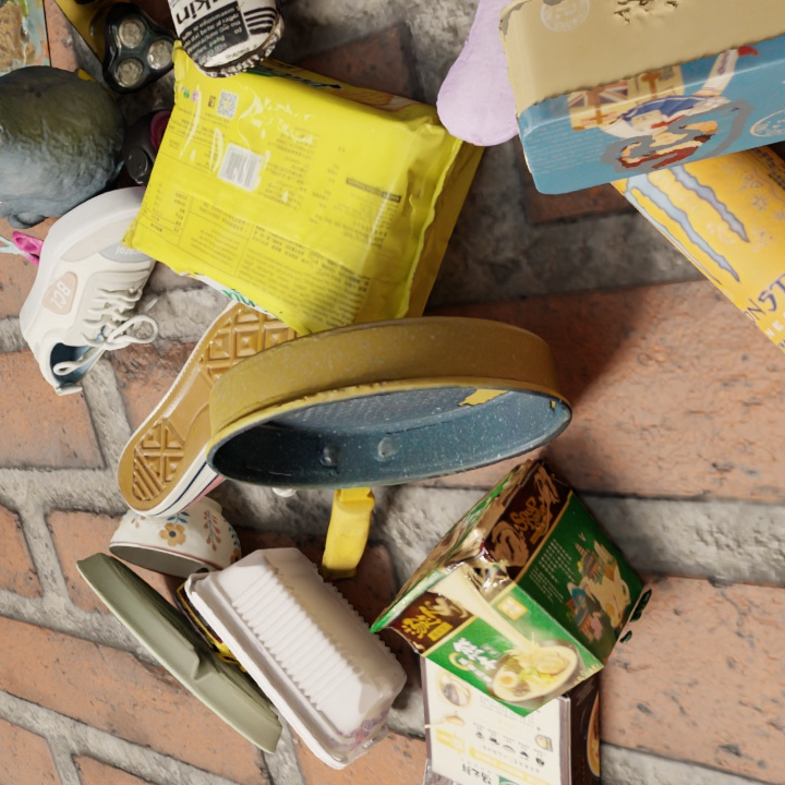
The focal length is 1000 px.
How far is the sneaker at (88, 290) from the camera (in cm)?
82.1
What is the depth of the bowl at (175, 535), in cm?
85.2
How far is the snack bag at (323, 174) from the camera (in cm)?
62.5
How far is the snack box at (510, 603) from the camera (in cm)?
60.3
